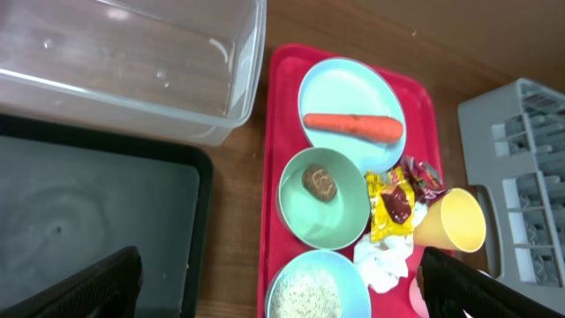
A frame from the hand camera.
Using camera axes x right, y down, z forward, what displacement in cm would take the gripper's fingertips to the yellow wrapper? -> (11.9, 4.5, 23.5)
